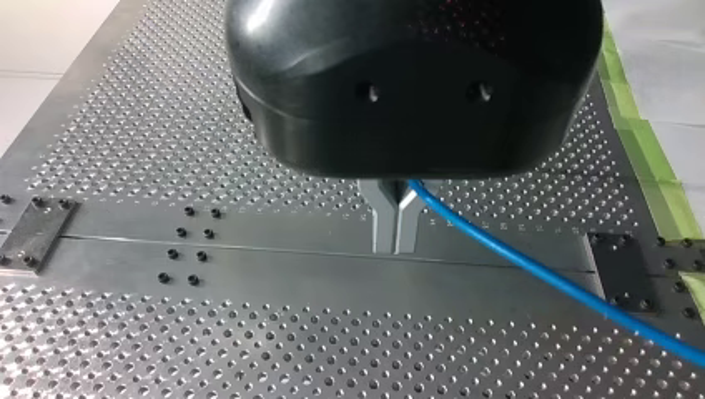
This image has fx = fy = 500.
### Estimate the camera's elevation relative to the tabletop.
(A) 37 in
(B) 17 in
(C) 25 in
B

